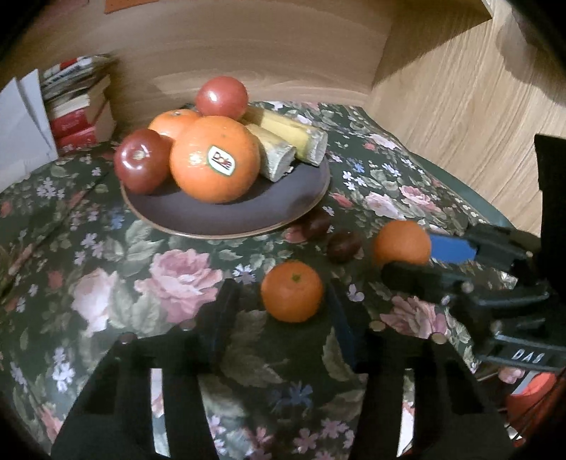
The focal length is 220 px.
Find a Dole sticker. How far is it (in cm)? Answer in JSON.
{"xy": [214, 159], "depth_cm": 12.4}
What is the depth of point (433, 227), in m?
0.191
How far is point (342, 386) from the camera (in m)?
0.093
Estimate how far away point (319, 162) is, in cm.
19.7
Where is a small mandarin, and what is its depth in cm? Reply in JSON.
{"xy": [292, 290], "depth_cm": 10.4}
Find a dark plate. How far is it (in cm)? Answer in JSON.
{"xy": [226, 216], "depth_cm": 15.2}
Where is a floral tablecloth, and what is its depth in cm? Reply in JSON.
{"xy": [176, 279], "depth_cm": 12.3}
